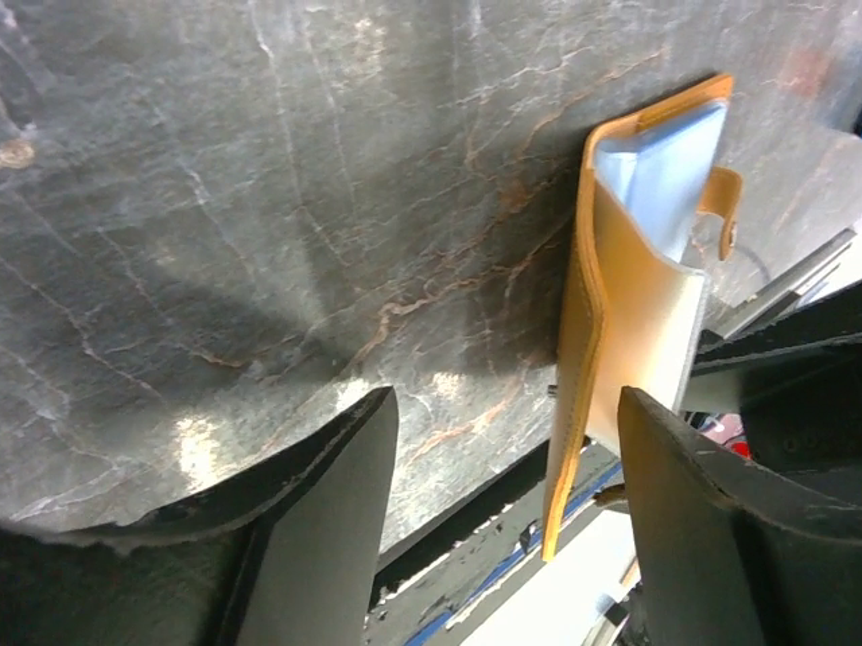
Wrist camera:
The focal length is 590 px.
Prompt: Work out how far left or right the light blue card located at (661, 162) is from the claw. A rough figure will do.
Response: My estimate is 0.05 meters right.

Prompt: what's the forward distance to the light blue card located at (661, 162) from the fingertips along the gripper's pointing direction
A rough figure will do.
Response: Close to 0.08 meters.

